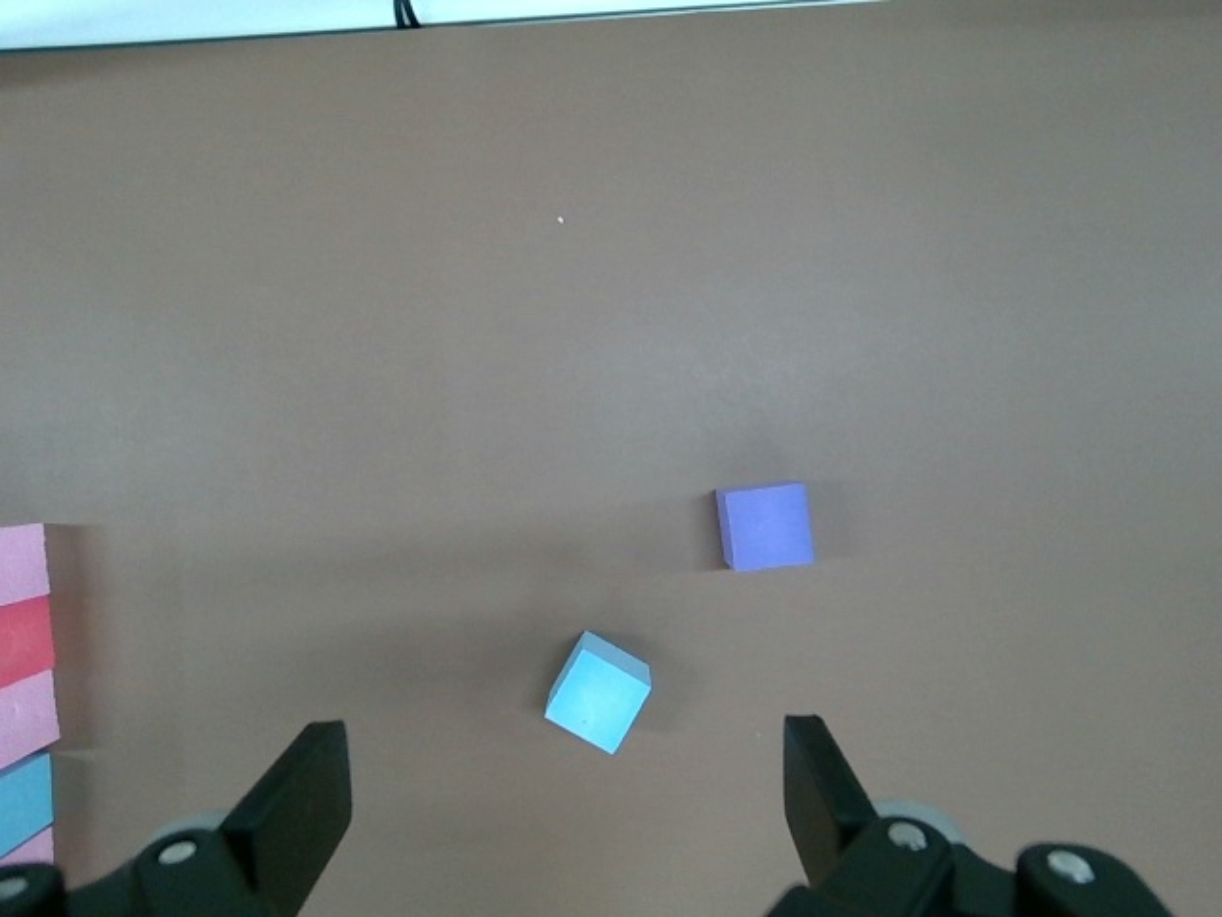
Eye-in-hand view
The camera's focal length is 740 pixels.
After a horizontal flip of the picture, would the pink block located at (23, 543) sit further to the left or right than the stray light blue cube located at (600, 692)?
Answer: Right.
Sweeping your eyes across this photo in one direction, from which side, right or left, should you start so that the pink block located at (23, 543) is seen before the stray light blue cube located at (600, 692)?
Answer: Left.
